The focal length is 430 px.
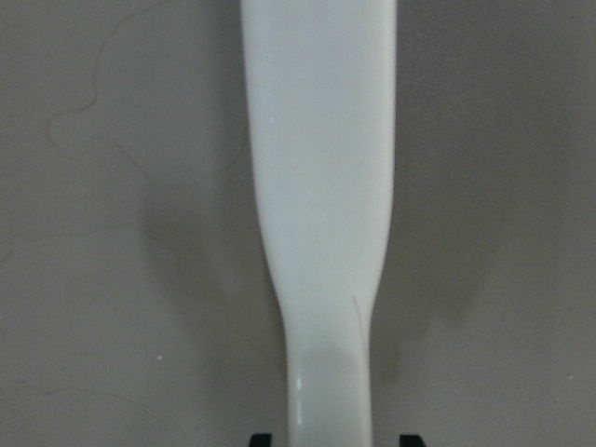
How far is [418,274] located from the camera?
0.176m

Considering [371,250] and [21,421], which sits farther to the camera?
[21,421]

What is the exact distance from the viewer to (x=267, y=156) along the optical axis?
0.149 metres

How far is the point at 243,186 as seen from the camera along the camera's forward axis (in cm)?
17.1

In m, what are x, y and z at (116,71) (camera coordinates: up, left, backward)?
(0.058, 0.070, -0.164)

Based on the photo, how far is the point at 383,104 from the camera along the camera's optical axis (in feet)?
0.486

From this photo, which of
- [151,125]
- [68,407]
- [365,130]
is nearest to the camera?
[365,130]

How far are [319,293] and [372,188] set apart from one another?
0.041m

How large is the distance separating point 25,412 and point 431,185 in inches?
8.08

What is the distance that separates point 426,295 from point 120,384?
138mm

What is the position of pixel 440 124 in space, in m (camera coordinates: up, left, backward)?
(0.037, -0.054, -0.164)

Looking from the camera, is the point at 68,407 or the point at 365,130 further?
the point at 68,407

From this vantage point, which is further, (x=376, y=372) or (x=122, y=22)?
(x=376, y=372)

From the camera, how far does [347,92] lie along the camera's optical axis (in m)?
0.141

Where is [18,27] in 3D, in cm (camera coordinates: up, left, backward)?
(7.4, 10.7, -16.3)

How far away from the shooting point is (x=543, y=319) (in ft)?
0.582

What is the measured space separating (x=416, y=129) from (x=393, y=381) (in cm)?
10.6

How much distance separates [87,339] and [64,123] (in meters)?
0.092

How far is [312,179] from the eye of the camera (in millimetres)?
145

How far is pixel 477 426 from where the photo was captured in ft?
0.616

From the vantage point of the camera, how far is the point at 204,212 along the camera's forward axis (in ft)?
0.570

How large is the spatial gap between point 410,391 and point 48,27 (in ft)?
0.676

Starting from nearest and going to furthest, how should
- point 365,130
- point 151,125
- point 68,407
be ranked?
1. point 365,130
2. point 151,125
3. point 68,407
